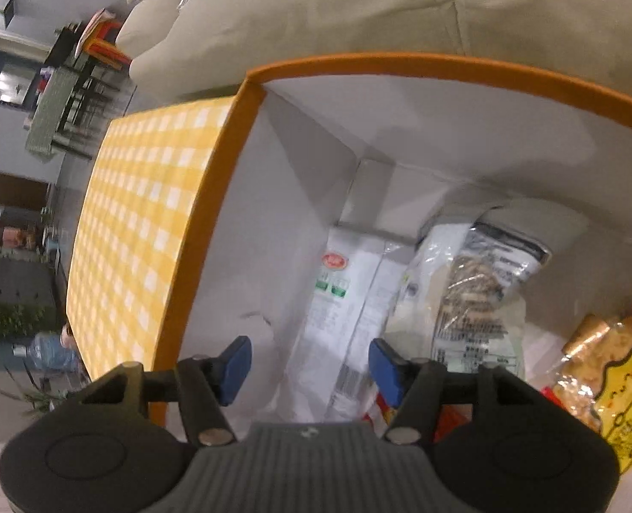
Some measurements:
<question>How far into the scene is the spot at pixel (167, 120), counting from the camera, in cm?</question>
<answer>42.5cm or so.</answer>
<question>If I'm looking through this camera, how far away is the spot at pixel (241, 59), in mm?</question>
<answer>That's 519mm.</answer>
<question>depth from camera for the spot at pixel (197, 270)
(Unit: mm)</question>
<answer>163mm.</answer>
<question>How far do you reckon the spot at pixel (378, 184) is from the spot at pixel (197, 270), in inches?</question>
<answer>Around 4.9in.</answer>
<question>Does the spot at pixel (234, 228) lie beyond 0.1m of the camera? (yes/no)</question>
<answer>yes</answer>
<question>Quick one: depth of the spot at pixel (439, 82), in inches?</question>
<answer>Estimated at 3.4in.</answer>
